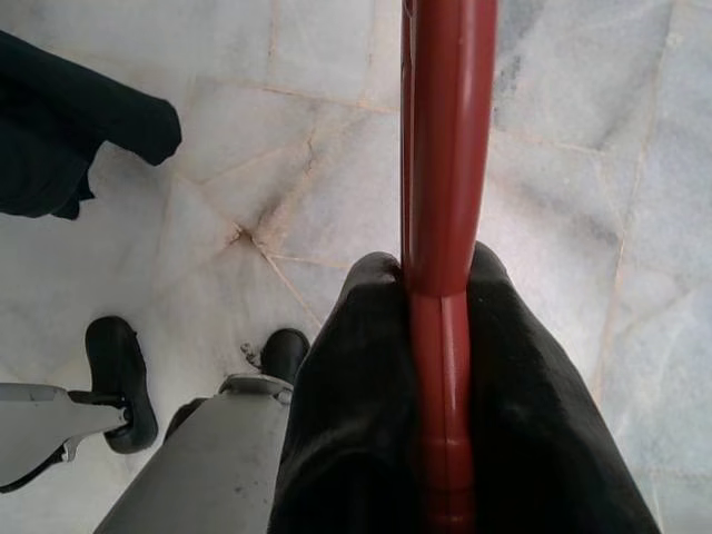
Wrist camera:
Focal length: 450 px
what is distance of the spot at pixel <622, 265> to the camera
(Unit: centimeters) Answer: That's 65.3 centimeters.
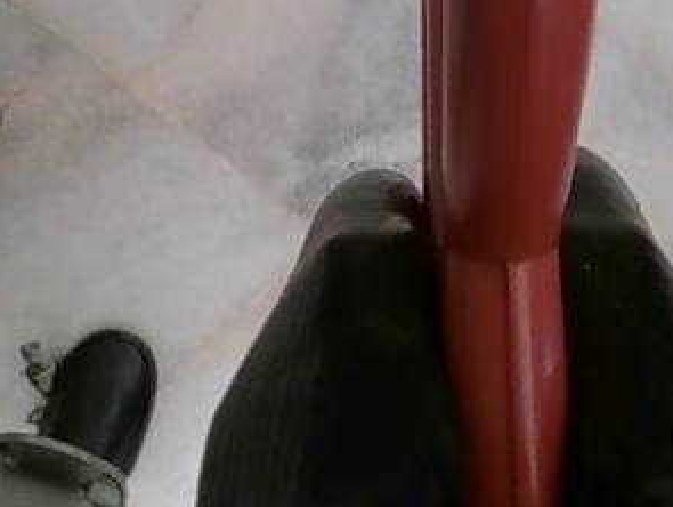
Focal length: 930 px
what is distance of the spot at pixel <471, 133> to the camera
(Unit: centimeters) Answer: That's 6.2 centimeters.
